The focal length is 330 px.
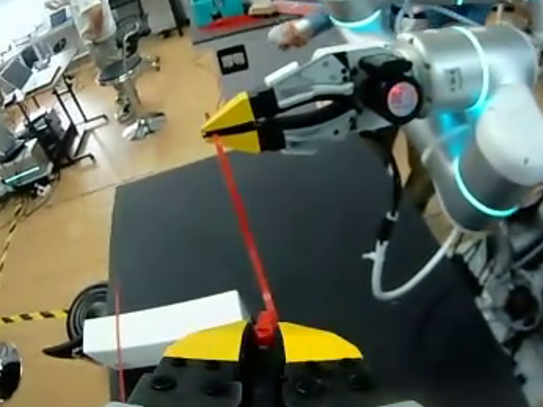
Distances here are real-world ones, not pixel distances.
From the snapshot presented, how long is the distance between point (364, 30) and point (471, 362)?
0.60 metres

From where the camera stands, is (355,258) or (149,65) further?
(149,65)

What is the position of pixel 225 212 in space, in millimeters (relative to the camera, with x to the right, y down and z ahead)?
(-106, 22, 757)

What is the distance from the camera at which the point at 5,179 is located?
2.10 meters

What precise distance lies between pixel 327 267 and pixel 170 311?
0.30 metres

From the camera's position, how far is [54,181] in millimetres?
2294

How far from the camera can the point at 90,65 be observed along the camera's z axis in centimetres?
411.8

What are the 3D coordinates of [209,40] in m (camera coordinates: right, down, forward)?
(-0.324, -0.848, 1.565)

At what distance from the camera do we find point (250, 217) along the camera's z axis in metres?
0.73

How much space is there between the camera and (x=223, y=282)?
0.63 m

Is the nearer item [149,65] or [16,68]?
[16,68]

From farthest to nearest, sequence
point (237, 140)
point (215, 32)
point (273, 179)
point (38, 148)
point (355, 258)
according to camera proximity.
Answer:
point (38, 148) > point (215, 32) > point (273, 179) > point (355, 258) > point (237, 140)

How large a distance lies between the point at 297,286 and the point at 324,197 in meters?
0.23

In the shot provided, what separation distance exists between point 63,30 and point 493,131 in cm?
537.2

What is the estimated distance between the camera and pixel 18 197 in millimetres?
2249

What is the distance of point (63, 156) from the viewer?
2.37 metres

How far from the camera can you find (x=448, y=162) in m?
0.36

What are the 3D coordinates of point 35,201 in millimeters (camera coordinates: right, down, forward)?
(-1870, 20, 2160)

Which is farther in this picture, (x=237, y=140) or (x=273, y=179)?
(x=273, y=179)

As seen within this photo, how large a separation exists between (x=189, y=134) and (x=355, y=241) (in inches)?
80.20

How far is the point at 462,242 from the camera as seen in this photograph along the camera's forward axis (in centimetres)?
124.2

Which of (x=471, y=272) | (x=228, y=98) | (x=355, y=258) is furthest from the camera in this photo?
(x=228, y=98)

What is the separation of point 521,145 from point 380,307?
38.6 centimetres
